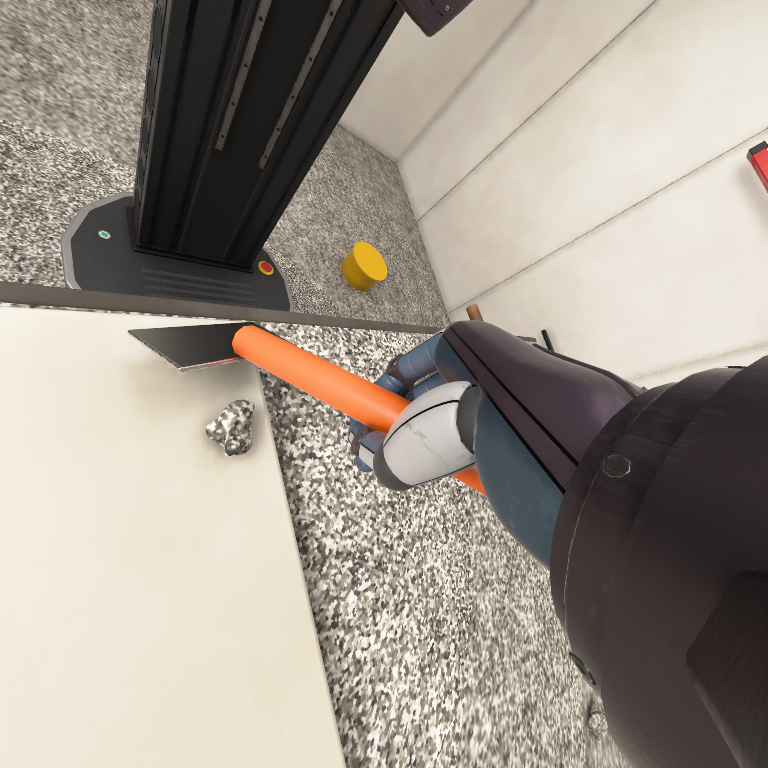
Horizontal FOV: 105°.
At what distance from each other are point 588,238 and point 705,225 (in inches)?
17.04

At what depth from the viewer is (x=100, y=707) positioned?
13.2 centimetres

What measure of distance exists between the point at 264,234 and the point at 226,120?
0.282 metres

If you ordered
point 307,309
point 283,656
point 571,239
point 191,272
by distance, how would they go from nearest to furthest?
point 283,656 → point 191,272 → point 307,309 → point 571,239

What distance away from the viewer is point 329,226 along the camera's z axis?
5.226ft

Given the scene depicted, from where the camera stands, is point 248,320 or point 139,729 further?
point 248,320

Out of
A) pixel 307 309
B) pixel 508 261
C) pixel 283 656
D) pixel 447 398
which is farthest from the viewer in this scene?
pixel 508 261

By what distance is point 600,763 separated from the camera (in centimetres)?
40.2

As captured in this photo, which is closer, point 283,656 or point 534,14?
point 283,656

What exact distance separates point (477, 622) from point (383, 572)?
0.507 ft

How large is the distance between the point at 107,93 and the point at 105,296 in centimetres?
147.5

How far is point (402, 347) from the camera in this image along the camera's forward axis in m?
0.396

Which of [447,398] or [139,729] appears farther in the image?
[139,729]

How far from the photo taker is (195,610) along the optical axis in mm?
163

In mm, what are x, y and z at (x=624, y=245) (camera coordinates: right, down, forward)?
(1209, -696, 1471)

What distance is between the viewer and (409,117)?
2.091m

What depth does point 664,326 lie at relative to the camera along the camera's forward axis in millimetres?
1393

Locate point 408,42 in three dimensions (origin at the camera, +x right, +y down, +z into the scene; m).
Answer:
(0.141, -1.963, 1.682)

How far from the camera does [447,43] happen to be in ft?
5.700

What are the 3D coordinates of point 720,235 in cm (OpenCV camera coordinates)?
(144.0, -63.6, 125.2)

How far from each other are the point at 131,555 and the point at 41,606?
0.032m

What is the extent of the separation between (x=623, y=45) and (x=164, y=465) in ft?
8.073

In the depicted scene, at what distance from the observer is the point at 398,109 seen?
201.8 cm
